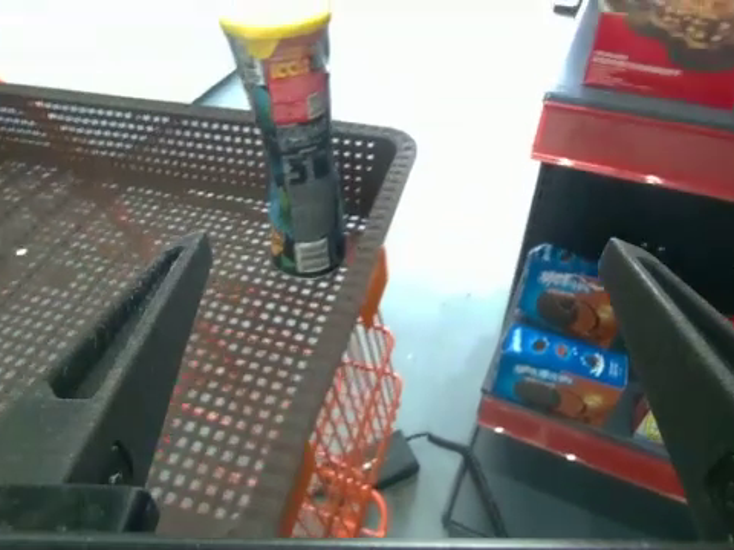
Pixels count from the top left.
Is the spot at (230, 278) located more distant from the camera compared to the spot at (445, 500)? No.
Is the spot at (29, 329) located more distant from the camera compared to the spot at (497, 397)? No.
Is the spot at (37, 219) located more distant from the camera compared to the spot at (427, 468)? No.
the depth at the spot at (578, 303), in centimeters? 68.2 cm.
